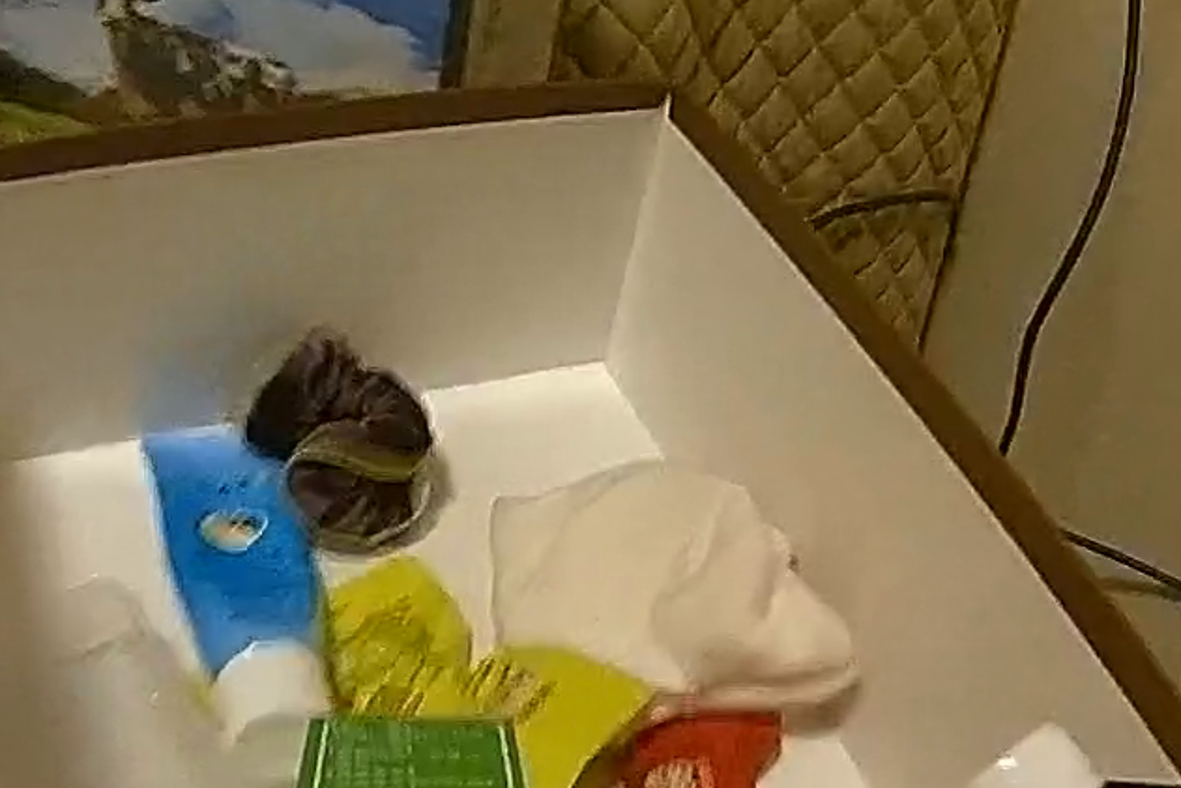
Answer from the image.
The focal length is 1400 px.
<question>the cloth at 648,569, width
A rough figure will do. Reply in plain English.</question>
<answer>Looks like 88 millimeters.</answer>
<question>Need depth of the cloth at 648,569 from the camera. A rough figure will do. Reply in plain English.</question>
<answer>About 381 millimeters from the camera.</answer>
